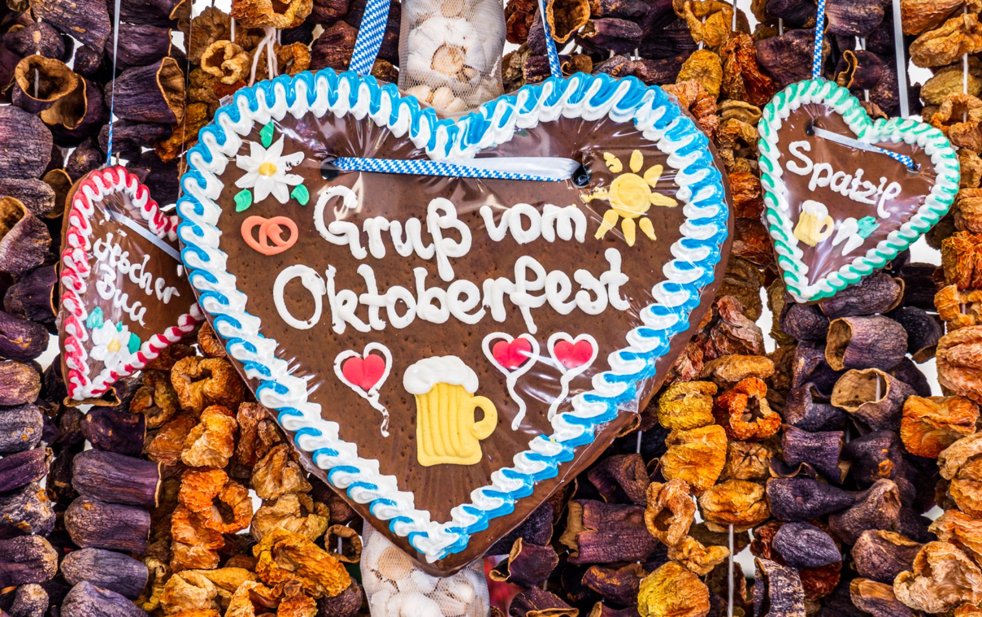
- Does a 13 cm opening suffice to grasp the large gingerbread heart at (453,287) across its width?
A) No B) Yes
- A
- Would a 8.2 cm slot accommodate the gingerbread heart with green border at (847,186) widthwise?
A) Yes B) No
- B
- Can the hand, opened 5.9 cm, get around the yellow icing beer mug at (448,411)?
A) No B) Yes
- B
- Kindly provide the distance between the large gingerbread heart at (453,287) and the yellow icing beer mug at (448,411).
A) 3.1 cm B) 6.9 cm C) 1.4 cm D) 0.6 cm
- B
